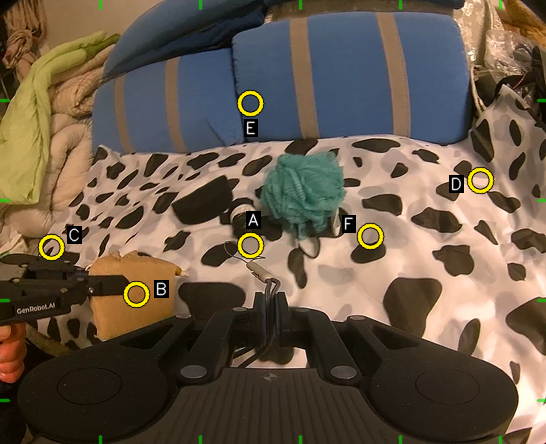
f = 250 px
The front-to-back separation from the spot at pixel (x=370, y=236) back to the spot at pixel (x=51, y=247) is 19cm.
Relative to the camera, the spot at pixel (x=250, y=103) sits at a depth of 60cm.
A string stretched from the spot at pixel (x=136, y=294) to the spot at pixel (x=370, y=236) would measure 30cm.
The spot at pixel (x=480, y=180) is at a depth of 36cm.
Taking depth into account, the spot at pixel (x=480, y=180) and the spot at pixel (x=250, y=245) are 46cm apart.
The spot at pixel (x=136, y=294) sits 22cm from the camera.
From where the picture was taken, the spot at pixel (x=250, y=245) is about 40cm away.
